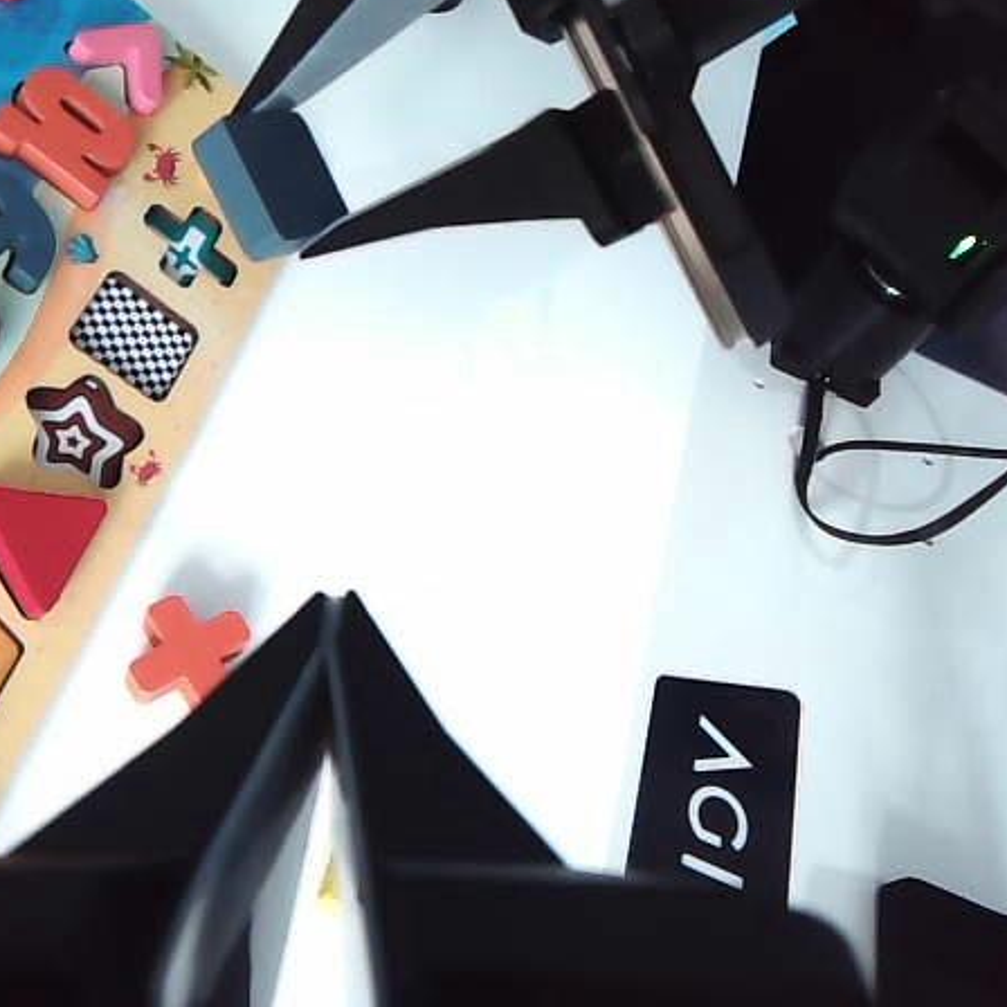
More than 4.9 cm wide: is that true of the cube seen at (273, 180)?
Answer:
no
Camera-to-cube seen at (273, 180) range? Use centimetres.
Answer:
21.3
